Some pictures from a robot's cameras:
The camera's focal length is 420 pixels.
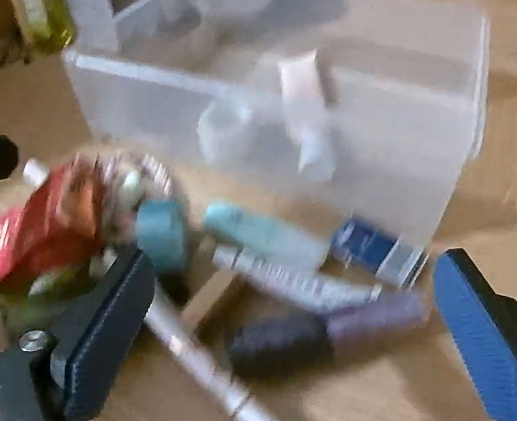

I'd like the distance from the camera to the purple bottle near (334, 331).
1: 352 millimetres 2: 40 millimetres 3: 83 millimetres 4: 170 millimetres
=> 4
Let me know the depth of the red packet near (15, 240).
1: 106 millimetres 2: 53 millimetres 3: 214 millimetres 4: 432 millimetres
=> 3
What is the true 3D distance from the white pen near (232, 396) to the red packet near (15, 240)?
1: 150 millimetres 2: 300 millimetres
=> 1
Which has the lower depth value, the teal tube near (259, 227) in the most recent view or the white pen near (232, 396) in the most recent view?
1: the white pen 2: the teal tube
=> 1
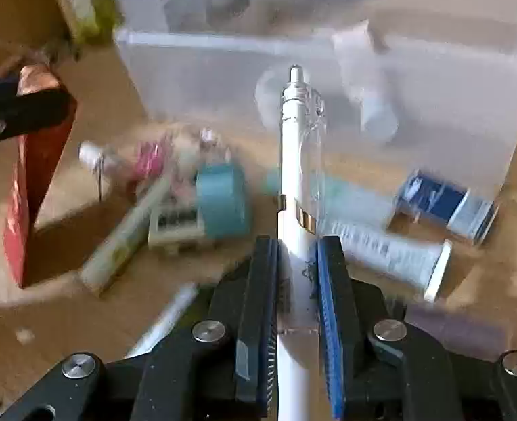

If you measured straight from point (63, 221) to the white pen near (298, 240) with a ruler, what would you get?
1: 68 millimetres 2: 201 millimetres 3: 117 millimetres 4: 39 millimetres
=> 2
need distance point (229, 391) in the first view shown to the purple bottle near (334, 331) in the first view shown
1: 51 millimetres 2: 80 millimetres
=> 1
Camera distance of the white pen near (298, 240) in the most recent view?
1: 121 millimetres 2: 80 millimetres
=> 1
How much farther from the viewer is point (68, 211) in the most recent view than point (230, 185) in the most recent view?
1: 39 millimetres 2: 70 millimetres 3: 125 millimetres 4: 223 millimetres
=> 2
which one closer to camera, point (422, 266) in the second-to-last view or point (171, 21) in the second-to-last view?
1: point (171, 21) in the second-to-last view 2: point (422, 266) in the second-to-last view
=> 2
